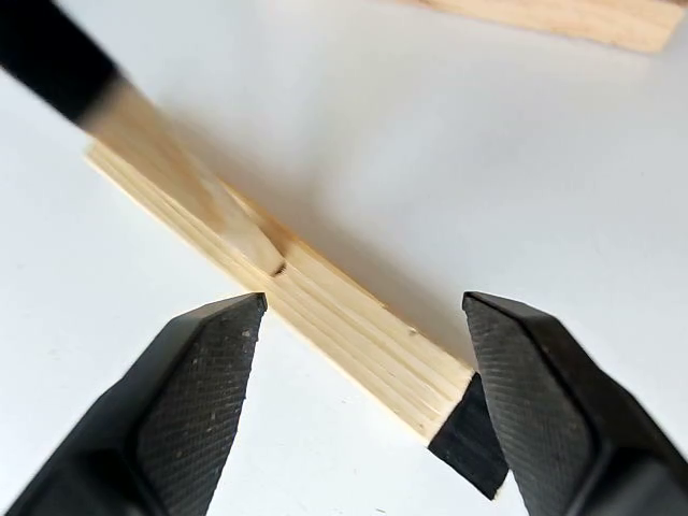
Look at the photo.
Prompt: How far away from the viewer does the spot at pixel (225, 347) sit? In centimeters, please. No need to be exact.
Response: Its depth is about 8 centimeters.

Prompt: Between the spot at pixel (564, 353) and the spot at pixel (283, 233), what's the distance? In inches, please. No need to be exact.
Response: Roughly 5 inches in a straight line.

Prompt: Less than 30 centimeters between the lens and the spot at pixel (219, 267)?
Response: yes

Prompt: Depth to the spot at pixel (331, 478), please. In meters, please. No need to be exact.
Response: It's about 0.13 meters away.

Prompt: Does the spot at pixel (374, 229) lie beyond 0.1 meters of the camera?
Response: yes

